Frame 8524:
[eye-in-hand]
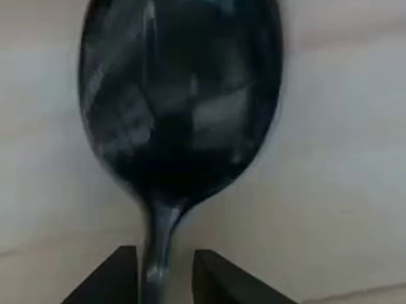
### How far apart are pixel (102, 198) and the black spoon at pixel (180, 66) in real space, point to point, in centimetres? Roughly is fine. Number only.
4

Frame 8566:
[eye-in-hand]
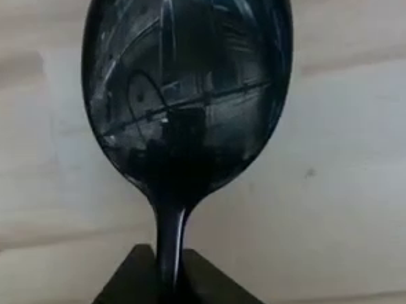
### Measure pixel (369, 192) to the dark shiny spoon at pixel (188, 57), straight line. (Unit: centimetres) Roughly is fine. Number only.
6

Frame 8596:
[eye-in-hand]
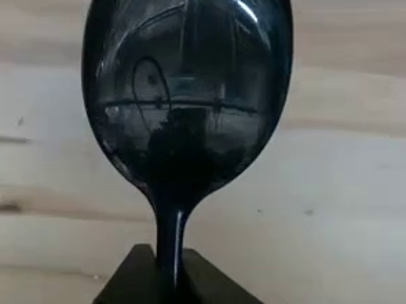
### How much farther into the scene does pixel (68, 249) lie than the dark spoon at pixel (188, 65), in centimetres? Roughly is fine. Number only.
4

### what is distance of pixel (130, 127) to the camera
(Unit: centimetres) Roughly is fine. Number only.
9

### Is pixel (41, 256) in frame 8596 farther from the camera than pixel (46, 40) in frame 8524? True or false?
True.

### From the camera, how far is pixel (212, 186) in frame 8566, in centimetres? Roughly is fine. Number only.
9

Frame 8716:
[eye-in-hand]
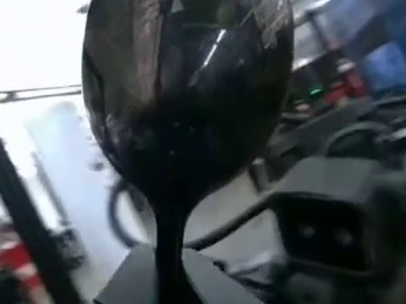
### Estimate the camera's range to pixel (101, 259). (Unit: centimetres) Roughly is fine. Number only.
441

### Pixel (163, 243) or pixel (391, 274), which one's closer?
pixel (163, 243)

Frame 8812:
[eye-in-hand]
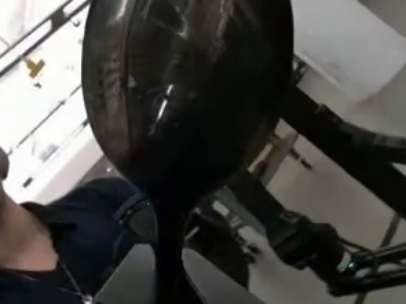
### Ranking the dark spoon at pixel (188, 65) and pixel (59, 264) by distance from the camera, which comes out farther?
pixel (59, 264)

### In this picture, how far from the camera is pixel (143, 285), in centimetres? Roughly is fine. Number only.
8

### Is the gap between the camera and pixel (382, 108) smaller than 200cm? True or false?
False.

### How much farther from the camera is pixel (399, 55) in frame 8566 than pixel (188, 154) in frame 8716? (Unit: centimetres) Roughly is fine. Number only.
3

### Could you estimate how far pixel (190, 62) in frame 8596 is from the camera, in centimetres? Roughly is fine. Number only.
9

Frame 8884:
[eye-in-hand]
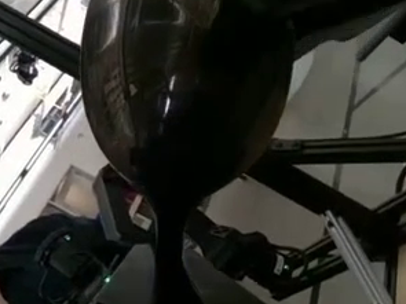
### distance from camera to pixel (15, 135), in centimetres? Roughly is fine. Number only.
422

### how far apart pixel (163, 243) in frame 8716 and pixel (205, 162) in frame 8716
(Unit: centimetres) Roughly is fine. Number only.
2

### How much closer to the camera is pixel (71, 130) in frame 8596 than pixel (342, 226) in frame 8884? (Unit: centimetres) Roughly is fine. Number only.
50

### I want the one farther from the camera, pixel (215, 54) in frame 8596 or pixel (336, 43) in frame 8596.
pixel (336, 43) in frame 8596

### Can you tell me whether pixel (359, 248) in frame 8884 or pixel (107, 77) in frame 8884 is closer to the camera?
pixel (107, 77) in frame 8884

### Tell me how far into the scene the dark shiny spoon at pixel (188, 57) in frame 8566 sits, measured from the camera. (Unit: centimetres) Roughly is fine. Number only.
9

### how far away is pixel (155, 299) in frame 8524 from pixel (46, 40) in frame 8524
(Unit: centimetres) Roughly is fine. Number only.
7

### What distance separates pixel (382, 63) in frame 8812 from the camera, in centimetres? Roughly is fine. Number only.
394

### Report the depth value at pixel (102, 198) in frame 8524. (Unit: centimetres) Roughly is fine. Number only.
11

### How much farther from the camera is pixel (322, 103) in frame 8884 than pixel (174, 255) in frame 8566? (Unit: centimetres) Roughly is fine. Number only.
369

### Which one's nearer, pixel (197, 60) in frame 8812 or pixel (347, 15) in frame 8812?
pixel (197, 60) in frame 8812

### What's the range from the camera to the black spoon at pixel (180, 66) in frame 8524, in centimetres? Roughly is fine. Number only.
10

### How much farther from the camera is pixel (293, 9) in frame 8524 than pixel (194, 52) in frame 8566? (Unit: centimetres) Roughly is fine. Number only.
2

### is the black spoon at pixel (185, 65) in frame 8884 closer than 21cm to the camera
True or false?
True.

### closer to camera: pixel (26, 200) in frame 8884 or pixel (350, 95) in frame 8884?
pixel (350, 95) in frame 8884

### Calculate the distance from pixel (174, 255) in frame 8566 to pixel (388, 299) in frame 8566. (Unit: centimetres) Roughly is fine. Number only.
7

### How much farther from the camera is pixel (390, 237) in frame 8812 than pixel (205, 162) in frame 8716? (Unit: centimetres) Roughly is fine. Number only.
255

